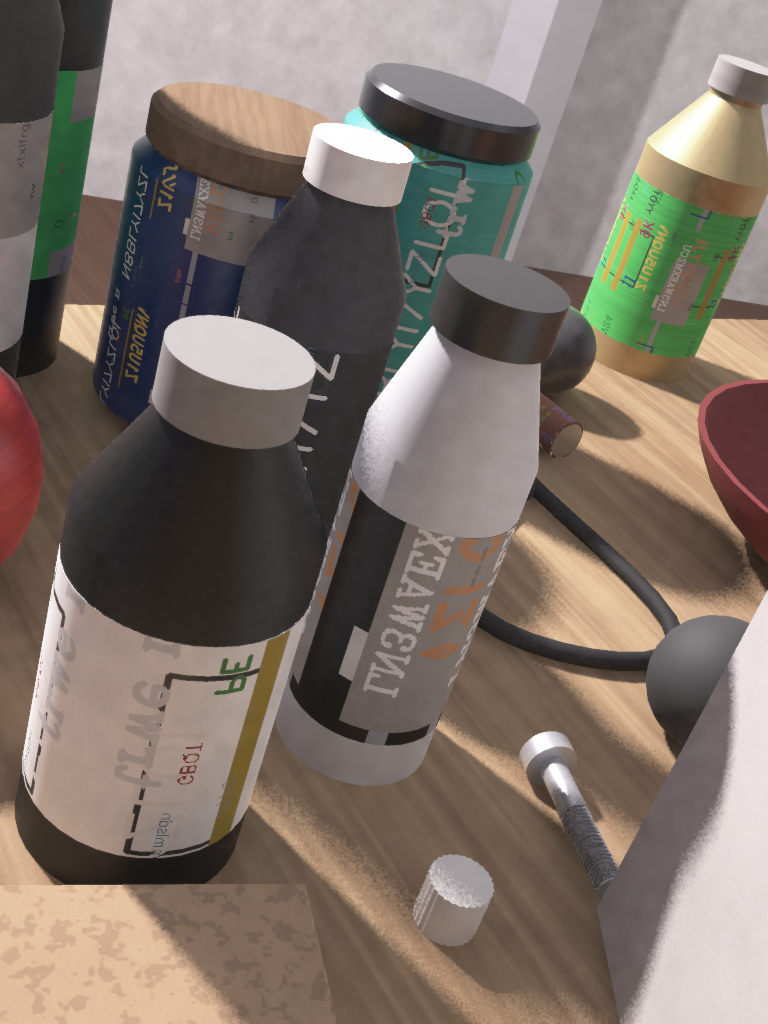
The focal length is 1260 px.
Prompt: Does the bolt at 553,772 or the bottle at 423,526 sit farther from the camera?
Response: The bolt

Prompt: Does the cap at 453,900 or pixel 395,186 sit farther from the camera?
Response: Pixel 395,186

Prompt: Does pixel 591,16 or pixel 663,821 sit farther from the camera?
Response: Pixel 591,16

Prompt: Does pixel 333,686 or pixel 762,654 sit farther from the camera?
Response: Pixel 333,686

Prompt: Please tell me the depth of pixel 242,528 as seen from the camera.
Response: Approx. 244 millimetres

Prompt: Work out how far pixel 242,528 is from the cap at 453,900.
Response: Approx. 111 millimetres

